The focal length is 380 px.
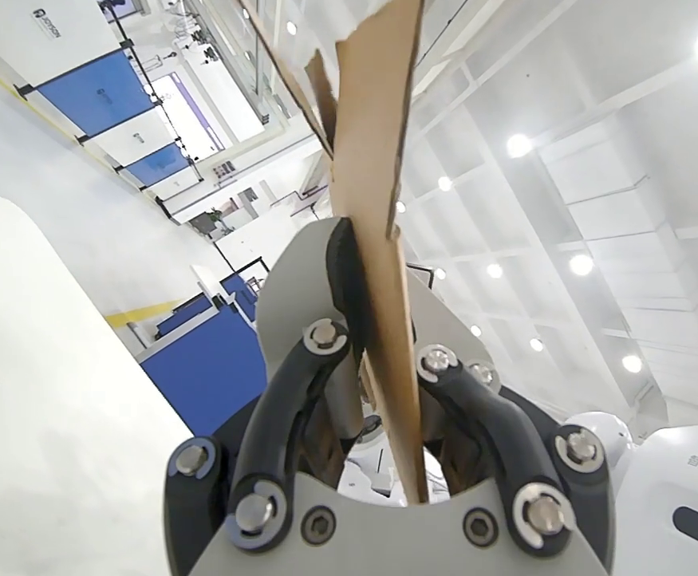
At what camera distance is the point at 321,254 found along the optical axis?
0.111 m

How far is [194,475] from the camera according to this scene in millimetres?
76

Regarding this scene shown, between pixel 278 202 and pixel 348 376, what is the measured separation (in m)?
6.781

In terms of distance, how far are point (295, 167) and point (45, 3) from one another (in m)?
3.978

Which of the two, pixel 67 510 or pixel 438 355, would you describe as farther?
pixel 67 510

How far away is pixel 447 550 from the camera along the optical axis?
57 millimetres

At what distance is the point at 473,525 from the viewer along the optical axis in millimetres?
61

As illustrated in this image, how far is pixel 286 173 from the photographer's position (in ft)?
21.563

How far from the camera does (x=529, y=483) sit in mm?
63

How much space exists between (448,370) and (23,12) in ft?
14.054

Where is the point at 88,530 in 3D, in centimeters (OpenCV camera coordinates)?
(-21.0, 19.5, 33.0)

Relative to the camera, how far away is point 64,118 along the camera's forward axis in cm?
403.8

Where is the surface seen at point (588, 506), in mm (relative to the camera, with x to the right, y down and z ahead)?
(43, 40, 64)

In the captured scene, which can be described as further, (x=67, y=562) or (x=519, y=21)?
(x=519, y=21)

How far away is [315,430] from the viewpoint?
3.32 inches

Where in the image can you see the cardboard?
(376, 147)

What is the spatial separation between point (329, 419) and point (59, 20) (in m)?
4.424

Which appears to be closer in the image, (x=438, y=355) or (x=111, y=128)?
(x=438, y=355)
